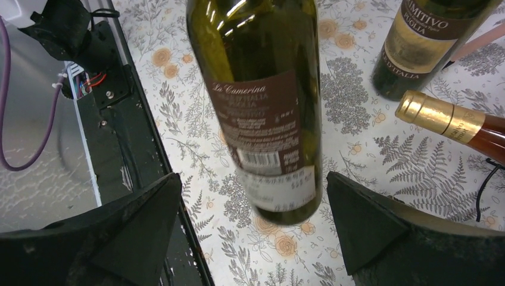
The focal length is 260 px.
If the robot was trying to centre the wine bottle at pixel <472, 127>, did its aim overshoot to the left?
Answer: yes
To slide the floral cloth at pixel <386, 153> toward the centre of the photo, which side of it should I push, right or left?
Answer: right
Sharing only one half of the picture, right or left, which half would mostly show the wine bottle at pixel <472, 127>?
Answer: right
